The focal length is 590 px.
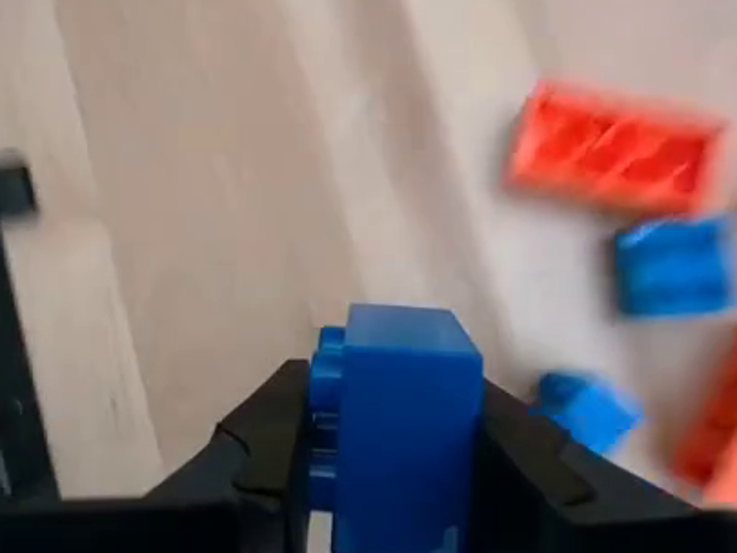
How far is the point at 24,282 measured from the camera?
229 millimetres

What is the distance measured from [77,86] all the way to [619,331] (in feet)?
0.759

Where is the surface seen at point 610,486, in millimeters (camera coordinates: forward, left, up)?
(62, -25, -22)

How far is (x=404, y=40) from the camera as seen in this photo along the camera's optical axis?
0.230m

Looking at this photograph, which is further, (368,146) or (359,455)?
(368,146)

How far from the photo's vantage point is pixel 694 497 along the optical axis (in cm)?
21.1

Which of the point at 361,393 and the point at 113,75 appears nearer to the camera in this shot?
the point at 361,393

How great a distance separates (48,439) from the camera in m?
0.224

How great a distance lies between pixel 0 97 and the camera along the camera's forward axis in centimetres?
23.4

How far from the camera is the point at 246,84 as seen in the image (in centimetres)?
23.1

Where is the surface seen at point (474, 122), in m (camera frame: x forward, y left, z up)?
(0.227, -0.039, 0.058)

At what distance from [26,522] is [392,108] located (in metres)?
0.212

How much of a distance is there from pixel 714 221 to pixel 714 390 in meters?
0.060

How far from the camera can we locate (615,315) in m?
0.220

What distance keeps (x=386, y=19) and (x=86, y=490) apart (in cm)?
21.7

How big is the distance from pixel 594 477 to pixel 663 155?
168mm

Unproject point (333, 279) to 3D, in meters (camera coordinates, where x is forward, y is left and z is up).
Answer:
(0.224, 0.013, -0.001)

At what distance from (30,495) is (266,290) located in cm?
12.3

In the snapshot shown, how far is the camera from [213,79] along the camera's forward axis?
0.759 ft

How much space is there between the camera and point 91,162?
0.231 meters

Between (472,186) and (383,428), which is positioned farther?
(472,186)
